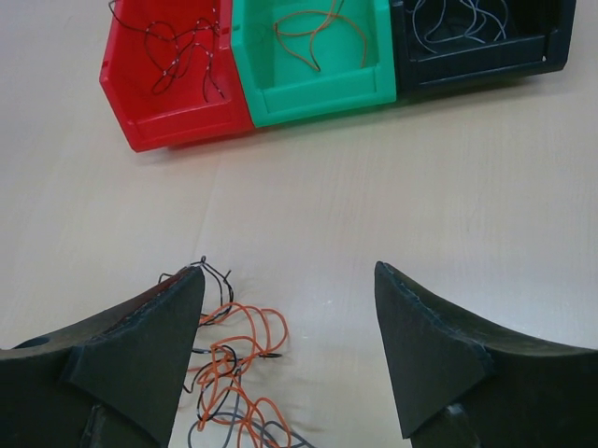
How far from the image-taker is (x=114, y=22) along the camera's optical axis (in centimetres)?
33.4

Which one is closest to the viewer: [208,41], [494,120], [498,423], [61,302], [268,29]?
[498,423]

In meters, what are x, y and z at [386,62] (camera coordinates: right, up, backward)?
(0.064, 0.124, -0.276)

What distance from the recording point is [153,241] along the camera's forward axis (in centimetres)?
33.3

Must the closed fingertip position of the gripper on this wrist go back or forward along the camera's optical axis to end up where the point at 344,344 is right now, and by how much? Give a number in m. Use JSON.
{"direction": "forward", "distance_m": 0.113}

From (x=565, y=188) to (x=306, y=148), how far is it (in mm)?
201

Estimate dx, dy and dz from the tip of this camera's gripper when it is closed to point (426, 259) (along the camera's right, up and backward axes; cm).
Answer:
(9.7, -0.4, -12.0)

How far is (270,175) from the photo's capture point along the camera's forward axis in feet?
1.071

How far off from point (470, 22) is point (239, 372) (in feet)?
1.136

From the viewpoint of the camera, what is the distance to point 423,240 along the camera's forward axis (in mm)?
274

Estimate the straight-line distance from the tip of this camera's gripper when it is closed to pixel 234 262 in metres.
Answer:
0.164

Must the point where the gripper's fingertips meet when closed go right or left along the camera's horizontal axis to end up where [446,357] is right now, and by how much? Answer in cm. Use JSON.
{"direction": "right", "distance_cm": 3.5}

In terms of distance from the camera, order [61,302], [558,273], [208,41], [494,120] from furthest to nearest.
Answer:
[208,41] → [61,302] → [494,120] → [558,273]

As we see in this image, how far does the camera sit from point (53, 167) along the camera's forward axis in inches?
15.72

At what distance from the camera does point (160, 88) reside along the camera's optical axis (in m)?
0.378

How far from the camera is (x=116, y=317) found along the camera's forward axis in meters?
0.091

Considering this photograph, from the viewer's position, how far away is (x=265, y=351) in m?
0.258

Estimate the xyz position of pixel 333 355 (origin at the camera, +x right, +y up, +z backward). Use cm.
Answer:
(2.3, -9.1, -26.1)

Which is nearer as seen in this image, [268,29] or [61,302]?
[61,302]

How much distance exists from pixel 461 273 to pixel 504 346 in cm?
20.6

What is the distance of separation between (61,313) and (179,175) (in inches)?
6.48

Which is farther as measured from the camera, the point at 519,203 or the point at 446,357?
the point at 519,203

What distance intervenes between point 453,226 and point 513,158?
71 mm

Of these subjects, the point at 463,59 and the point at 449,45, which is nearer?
the point at 463,59

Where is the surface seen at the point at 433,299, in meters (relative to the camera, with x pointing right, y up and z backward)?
(0.037, -0.020, -0.103)

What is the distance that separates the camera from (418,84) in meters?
0.283

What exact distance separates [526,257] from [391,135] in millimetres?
138
